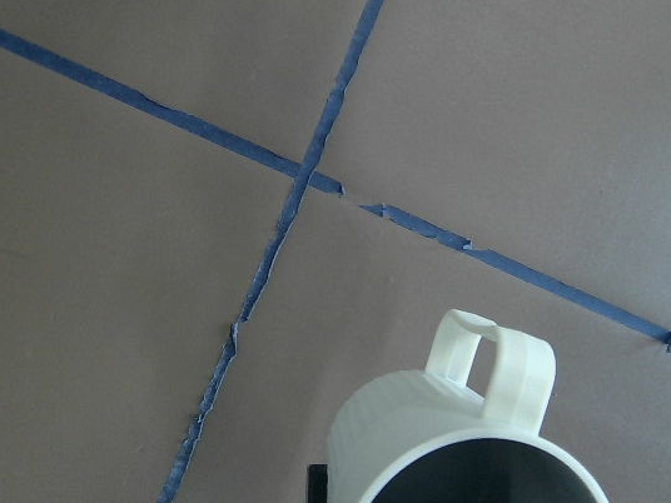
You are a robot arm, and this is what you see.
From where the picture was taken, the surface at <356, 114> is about 0.379m away.
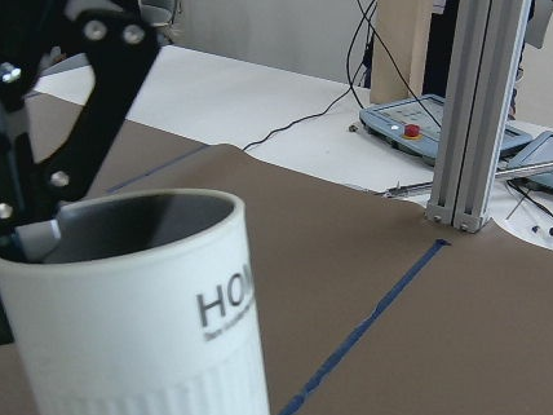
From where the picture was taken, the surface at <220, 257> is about 0.194m away.
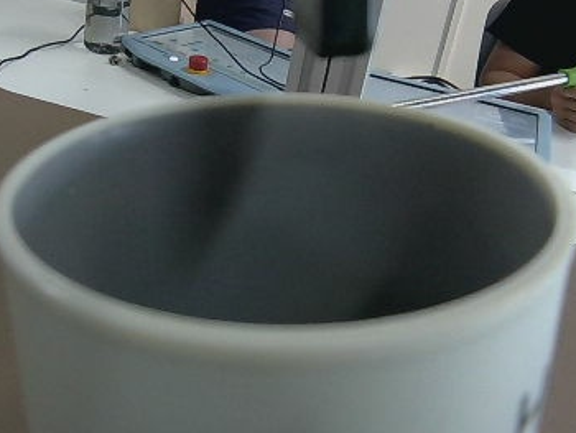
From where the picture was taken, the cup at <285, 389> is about 0.084m away.
